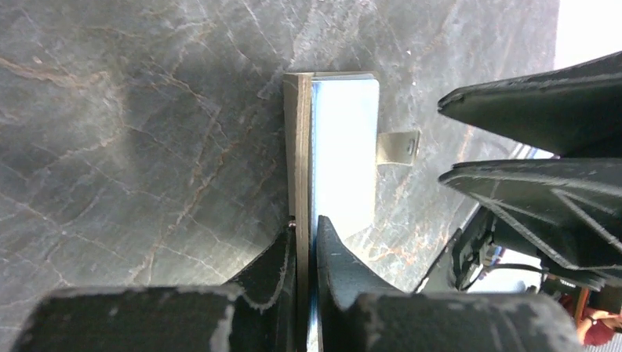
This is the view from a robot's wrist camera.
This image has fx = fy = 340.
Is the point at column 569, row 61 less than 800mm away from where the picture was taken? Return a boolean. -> True
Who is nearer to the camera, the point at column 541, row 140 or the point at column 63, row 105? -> The point at column 63, row 105
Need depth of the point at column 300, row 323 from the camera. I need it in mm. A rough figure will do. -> 84mm
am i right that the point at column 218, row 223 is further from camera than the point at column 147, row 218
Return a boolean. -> True
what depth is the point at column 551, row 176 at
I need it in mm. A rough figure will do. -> 111mm
